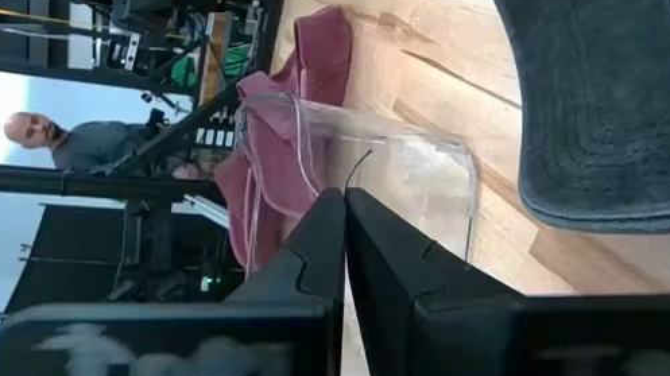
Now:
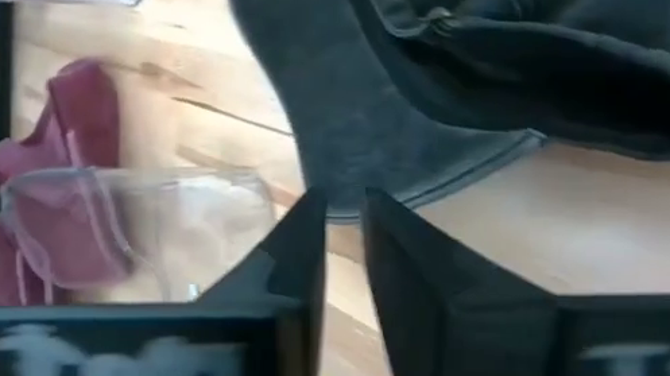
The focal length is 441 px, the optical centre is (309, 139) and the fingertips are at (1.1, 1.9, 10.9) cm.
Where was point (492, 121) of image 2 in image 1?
out of view
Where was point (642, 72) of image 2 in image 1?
out of view
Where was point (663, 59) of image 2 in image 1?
out of view
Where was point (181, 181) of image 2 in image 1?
[391, 136]
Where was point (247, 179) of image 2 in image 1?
[457, 149]
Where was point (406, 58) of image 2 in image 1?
out of view
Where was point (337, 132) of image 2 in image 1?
[582, 109]
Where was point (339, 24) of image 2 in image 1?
out of view
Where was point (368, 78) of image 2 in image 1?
[654, 40]
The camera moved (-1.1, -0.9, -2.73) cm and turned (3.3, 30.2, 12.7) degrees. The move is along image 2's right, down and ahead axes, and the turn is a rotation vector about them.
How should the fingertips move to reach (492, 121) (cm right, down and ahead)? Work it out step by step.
In image 1: out of view, so can't triangulate
Depth by eye ≈ 17.3 cm
Right of the camera = (x - centre x) × depth / focal length = (492 - 309) × 17.3 / 441 = 7.2 cm
Down from the camera = (y - centre y) × depth / focal length = (121 - 139) × 17.3 / 441 = -0.7 cm
From the fingertips = (right, down, depth) - fingertips = (7.2, -0.7, 17.3) - (1.1, 1.9, 10.9) = (6.1, -2.6, 6.4) cm
Is that point where the fingertips would close? no
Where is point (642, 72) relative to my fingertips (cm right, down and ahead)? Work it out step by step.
In image 1: out of view, so can't triangulate
Depth by eye ≈ 13.3 cm
Right of the camera ≈ 10.2 cm
Down from the camera ≈ -2.1 cm
From the fingertips = (right, down, depth) - fingertips = (10.2, -2.1, 13.3) - (1.1, 1.9, 10.9) = (9.1, -4.0, 2.4) cm
Is that point where the fingertips would close? no
